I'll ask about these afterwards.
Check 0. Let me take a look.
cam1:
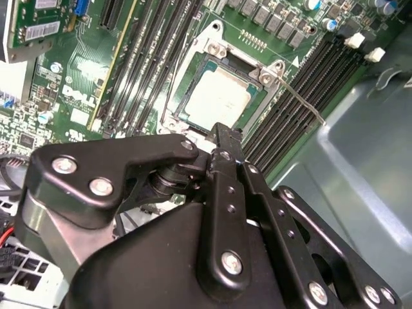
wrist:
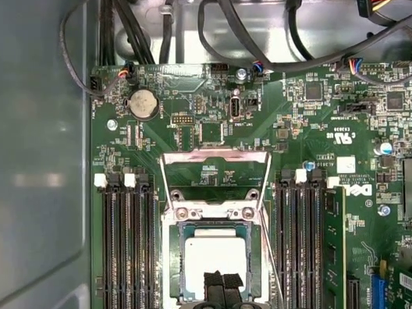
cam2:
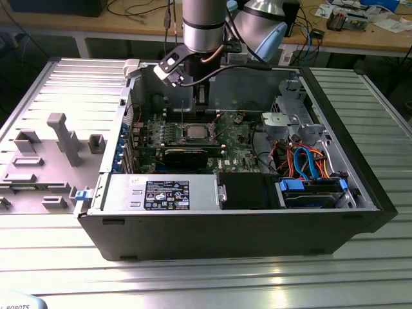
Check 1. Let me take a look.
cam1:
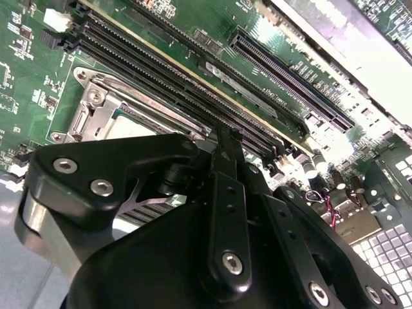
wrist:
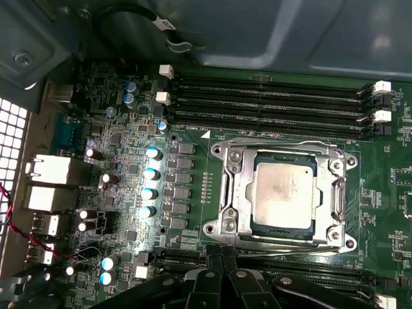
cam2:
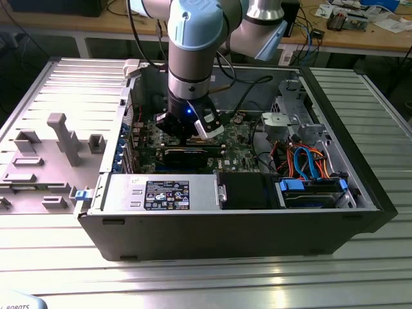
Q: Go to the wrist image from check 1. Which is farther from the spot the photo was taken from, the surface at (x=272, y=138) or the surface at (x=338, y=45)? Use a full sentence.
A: Seen from the camera, of the surface at (x=272, y=138) and the surface at (x=338, y=45) the further one is the surface at (x=272, y=138).
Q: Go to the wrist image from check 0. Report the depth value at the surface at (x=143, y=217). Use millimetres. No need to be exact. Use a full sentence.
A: The range from the camera to the surface at (x=143, y=217) is 220 millimeters.
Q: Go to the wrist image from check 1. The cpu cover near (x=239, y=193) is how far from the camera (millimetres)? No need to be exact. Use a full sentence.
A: Relative to the camera, the cpu cover near (x=239, y=193) sits at a depth of 171 millimeters.
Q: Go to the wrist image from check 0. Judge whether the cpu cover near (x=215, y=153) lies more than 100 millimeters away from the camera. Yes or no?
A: Yes
